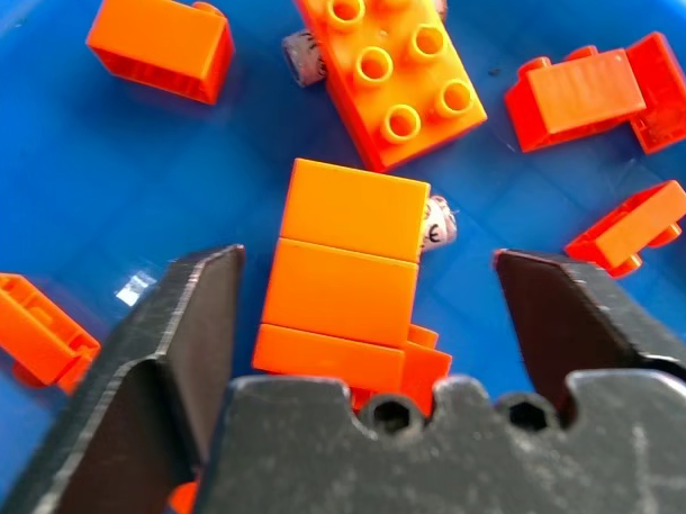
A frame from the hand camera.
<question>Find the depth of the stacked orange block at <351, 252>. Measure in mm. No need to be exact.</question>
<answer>95</answer>
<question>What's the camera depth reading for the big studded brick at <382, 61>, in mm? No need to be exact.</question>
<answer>104</answer>
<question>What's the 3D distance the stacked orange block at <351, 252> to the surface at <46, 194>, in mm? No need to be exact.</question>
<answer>87</answer>
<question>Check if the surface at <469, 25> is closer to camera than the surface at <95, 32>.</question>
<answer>no</answer>
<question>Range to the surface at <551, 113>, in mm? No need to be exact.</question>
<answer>116</answer>
